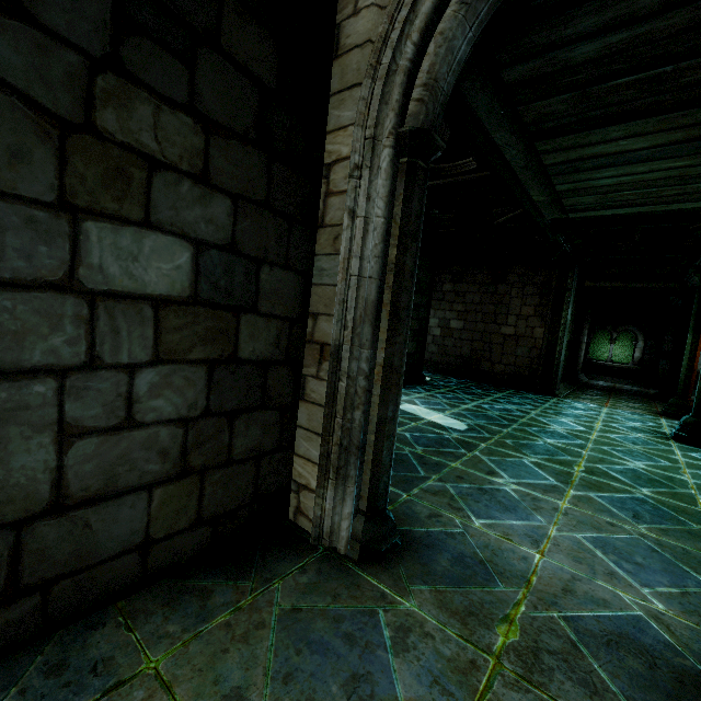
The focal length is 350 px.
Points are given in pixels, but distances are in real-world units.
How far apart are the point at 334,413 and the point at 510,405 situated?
302 inches

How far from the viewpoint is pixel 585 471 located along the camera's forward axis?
4887mm

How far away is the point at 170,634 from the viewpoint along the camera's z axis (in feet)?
6.07

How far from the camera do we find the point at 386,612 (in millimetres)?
2139

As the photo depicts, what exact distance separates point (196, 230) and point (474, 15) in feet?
7.37

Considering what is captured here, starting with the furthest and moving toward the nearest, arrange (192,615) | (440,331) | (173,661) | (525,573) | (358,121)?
(440,331)
(525,573)
(358,121)
(192,615)
(173,661)

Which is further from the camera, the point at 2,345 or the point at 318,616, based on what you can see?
the point at 318,616

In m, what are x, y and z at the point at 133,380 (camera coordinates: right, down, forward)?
(-1.19, 0.16, 1.91)

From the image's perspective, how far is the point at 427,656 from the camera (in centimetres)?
188

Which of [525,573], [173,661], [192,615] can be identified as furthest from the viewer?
[525,573]

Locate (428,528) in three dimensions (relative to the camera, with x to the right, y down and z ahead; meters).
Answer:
(0.69, 1.57, 3.09)

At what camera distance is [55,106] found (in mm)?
1523

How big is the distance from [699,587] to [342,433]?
2991 mm

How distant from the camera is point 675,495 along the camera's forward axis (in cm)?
439

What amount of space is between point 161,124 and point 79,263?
0.85 m

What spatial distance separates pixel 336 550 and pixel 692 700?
2.07 meters

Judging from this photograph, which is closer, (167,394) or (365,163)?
(167,394)

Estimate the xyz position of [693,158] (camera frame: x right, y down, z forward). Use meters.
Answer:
(4.58, -2.56, 4.67)

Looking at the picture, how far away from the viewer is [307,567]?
8.02 ft

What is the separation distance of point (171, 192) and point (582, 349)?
19.8 metres

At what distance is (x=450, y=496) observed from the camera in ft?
12.2

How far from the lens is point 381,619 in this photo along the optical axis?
2.09m

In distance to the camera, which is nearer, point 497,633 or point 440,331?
point 497,633
